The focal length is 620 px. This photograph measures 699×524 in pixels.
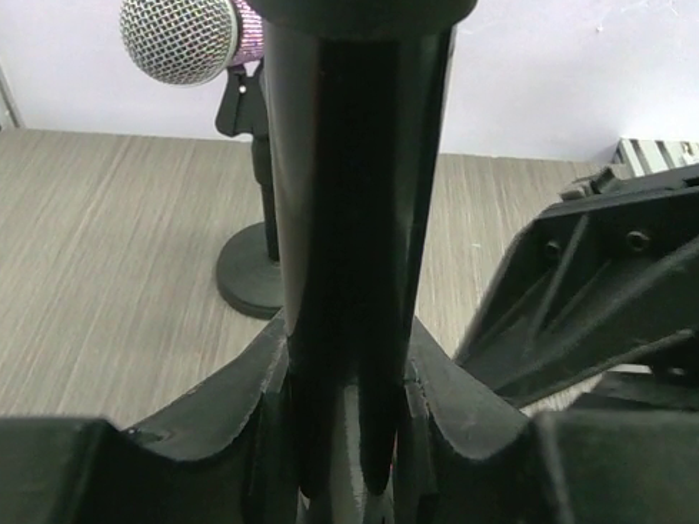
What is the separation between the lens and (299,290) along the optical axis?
8.4cm

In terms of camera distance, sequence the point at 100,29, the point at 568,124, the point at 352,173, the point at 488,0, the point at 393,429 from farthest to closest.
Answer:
the point at 568,124 → the point at 100,29 → the point at 488,0 → the point at 393,429 → the point at 352,173

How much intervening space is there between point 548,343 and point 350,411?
75 mm

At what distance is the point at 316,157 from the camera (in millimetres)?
68

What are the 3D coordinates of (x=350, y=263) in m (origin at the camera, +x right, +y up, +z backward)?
(0.000, 0.000, -0.078)

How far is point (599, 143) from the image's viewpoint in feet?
2.289

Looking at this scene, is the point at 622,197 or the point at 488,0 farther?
the point at 488,0

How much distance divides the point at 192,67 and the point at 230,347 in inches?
10.61

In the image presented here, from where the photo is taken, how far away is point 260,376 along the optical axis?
0.312 ft

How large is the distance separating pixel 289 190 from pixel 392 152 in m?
0.014

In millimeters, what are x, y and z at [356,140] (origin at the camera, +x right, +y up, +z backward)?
(1, 13, -67)

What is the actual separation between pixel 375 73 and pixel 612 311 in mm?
104

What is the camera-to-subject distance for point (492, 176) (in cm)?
64.9

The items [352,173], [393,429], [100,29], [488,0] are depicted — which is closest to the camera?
[352,173]

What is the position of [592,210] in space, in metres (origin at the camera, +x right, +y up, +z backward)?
(0.067, 0.014, -0.169)

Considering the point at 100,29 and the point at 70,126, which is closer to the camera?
the point at 100,29

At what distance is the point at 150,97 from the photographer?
67.6 cm

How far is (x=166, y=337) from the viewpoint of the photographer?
49.8 centimetres

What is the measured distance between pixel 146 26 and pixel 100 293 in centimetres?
32.2

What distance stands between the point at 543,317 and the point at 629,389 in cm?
4.6

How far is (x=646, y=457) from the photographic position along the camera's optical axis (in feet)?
0.107

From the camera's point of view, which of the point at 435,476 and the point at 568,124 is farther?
the point at 568,124

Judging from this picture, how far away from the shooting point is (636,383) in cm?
18.4
